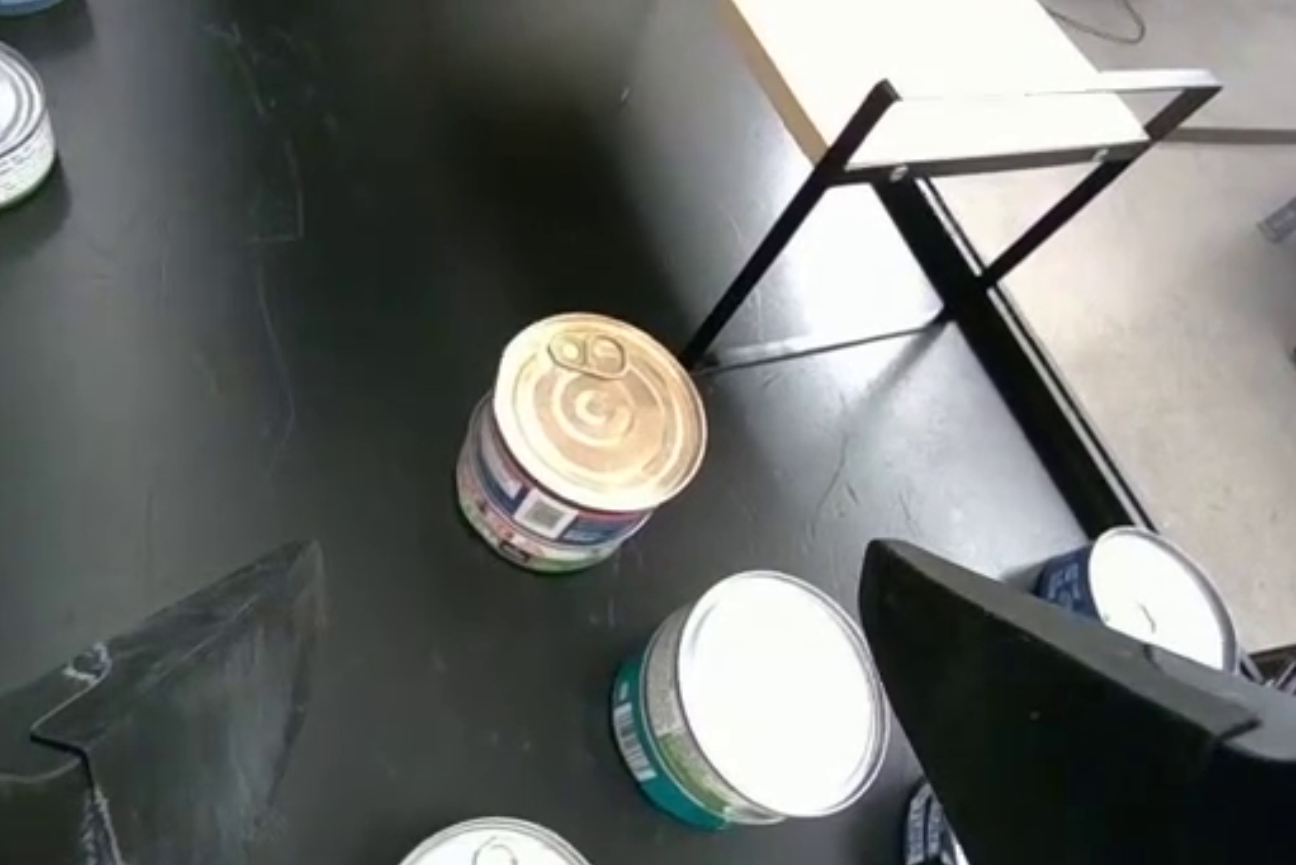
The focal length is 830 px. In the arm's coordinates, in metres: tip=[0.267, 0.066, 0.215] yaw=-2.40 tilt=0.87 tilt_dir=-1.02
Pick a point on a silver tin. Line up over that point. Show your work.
Silver tin: at (495, 858)
Where the gripper would land: (427, 778)
Error right in the image ≈ 0.021 m
Error up in the image ≈ -0.027 m
Image right, in the arm's axes = (cos(yaw), sin(yaw)) = (cos(-2.40), sin(-2.40)) = (-0.737, -0.675)
Image up, in the arm's axes = (-sin(yaw), cos(yaw)) = (0.675, -0.737)
Move = error right × image right + error up × image up = 0.021 × (-0.737, -0.675) + (-0.027) × (0.675, -0.737) = (-0.034, 0.006) m
Goal = tip + move = (0.267, 0.066) + (-0.034, 0.006) = (0.233, 0.072) m
Length of the move = √((-0.034)² + 0.006²) = 0.035 m
Lined up before moving (within 0.02 m)? 0.035 ≥ 0.02, so no
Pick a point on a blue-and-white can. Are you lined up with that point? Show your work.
Blue-and-white can: at (1127, 579)
Where the gripper would land: (427, 778)
Error right in the image ≈ 0.340 m
Error up in the image ≈ 0.098 m
Image right, in the arm's axes = (cos(yaw), sin(yaw)) = (cos(-2.40), sin(-2.40)) = (-0.737, -0.675)
Image up, in the arm's axes = (-sin(yaw), cos(yaw)) = (0.675, -0.737)
Move = error right × image right + error up × image up = 0.340 × (-0.737, -0.675) + 0.098 × (0.675, -0.737) = (-0.184, -0.302) m
Goal = tip + move = (0.267, 0.066) + (-0.184, -0.302) = (0.083, -0.236) m
Length of the move = √((-0.184)² + (-0.302)²) = 0.354 m
Lined up (within 0.02 m)? 0.354 ≥ 0.02, so no
